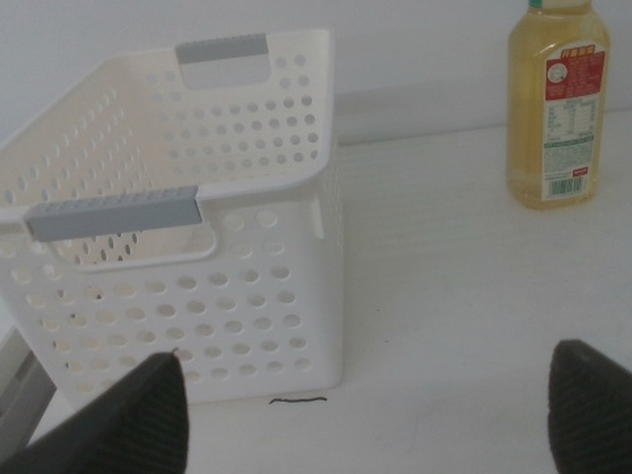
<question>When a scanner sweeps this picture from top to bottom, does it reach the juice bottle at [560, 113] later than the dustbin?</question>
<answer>No</answer>
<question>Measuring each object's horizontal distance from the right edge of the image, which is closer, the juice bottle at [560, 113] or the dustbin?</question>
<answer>The juice bottle</answer>
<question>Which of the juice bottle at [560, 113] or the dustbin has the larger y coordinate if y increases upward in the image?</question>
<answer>The juice bottle</answer>
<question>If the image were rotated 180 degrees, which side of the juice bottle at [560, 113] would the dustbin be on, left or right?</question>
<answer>Right</answer>
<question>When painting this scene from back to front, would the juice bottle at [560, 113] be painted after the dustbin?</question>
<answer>No</answer>
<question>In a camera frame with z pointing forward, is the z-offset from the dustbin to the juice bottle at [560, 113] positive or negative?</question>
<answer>Positive</answer>
